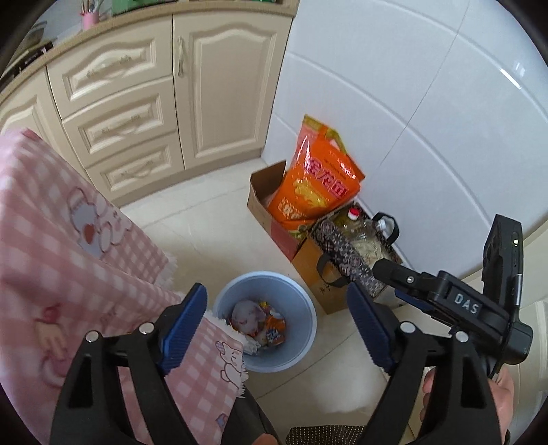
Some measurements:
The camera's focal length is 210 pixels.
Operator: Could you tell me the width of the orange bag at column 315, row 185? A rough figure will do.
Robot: Probably around 24 cm.
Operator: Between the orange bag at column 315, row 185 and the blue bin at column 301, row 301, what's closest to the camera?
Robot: The closer one is the blue bin.
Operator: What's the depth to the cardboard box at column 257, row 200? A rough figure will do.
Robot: 75 cm.
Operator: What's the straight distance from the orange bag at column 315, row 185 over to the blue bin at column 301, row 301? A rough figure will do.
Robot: approx 37 cm
